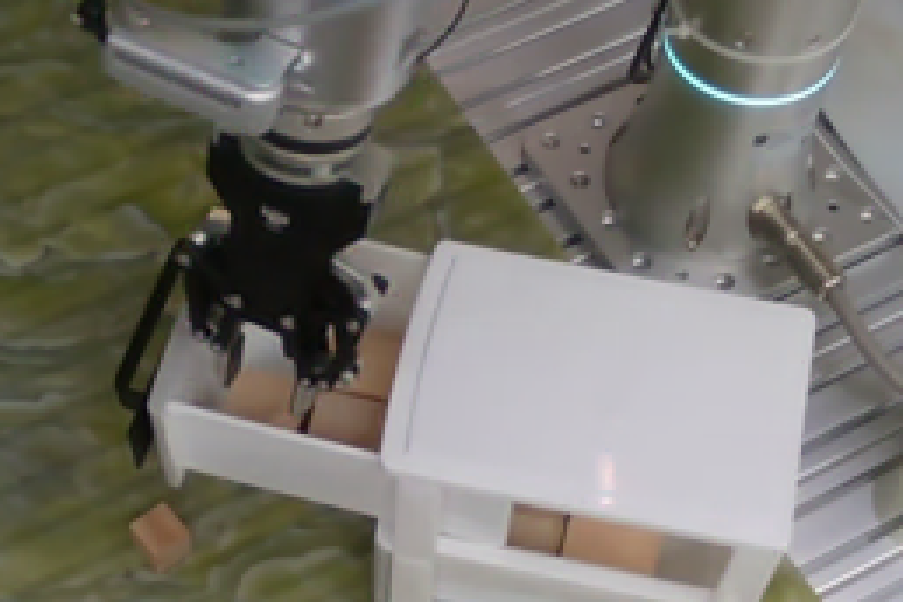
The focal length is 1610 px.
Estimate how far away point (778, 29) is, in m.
1.054
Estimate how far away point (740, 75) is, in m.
1.094
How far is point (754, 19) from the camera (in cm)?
105.1
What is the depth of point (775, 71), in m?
1.087
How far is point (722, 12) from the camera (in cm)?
106.0
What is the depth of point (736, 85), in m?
1.103
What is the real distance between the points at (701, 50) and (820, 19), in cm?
8.3
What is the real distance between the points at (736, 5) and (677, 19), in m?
0.066
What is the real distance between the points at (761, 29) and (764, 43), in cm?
1.2
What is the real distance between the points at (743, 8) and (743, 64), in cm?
4.7
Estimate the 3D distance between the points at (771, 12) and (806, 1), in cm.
2.2
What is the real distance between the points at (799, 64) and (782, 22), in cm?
4.6
